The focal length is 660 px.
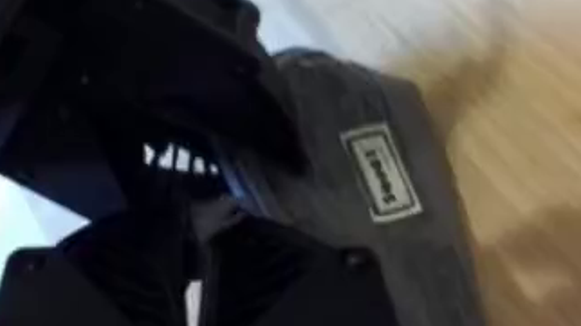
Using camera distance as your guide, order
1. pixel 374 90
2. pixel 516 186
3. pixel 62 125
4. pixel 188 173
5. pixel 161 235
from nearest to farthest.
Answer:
1. pixel 161 235
2. pixel 62 125
3. pixel 188 173
4. pixel 374 90
5. pixel 516 186

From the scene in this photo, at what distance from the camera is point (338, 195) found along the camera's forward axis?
233mm

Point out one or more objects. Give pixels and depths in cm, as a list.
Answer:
- bag (414, 235): 24.6 cm

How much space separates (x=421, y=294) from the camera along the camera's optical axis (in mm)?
237

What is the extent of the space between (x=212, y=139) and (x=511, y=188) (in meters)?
0.136

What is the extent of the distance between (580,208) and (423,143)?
0.214 ft

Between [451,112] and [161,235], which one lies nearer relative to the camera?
[161,235]

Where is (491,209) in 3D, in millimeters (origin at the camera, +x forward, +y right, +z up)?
(288, 81, -19)

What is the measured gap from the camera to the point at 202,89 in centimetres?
19.4

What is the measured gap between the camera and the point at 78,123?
0.191 meters

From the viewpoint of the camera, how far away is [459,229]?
0.875 feet

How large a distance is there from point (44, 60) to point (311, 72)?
0.106 m

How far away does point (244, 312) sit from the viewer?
13.5 centimetres

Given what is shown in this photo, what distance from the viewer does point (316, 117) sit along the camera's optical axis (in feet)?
0.790

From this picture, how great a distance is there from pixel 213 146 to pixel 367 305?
98 millimetres

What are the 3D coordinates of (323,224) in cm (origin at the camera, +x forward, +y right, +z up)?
(22.9, 1.1, -2.1)

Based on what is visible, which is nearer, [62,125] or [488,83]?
[62,125]

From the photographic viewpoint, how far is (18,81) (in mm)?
171
